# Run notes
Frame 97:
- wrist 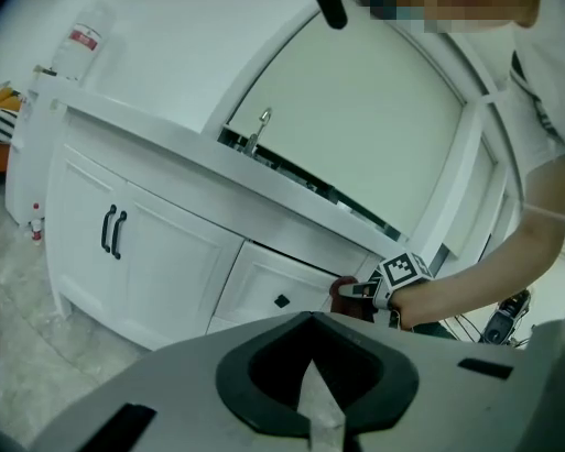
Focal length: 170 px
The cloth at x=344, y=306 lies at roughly 0.340 meters from the camera.
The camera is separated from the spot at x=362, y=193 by 0.991 meters.
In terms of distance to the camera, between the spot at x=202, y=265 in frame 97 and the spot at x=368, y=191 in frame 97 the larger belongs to the spot at x=368, y=191 in frame 97.
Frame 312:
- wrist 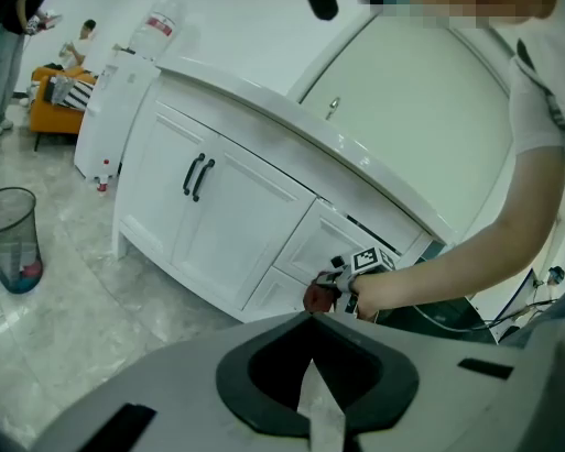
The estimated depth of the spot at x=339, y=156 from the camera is 0.323 meters.
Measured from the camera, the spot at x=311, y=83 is 0.842 meters away.
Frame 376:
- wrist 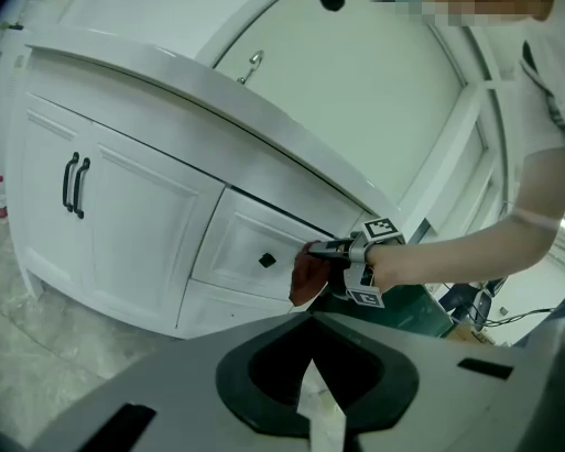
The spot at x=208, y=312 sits 0.399 meters from the camera.
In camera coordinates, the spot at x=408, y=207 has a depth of 1.098 meters.
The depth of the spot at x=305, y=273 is 0.340 meters.
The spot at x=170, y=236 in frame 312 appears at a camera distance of 0.492 meters.
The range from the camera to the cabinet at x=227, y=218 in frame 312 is 0.439 meters.
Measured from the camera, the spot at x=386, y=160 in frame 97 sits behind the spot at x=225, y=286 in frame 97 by 0.590 meters.
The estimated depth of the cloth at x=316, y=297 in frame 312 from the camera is 0.400 meters.
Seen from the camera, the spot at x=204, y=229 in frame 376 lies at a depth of 0.307 meters.
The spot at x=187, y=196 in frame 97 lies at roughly 0.309 meters from the camera.
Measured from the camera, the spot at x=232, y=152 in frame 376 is 0.262 meters away.
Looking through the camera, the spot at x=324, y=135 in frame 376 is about 0.859 meters away.
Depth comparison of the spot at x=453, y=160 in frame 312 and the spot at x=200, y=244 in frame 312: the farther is the spot at x=453, y=160 in frame 312.
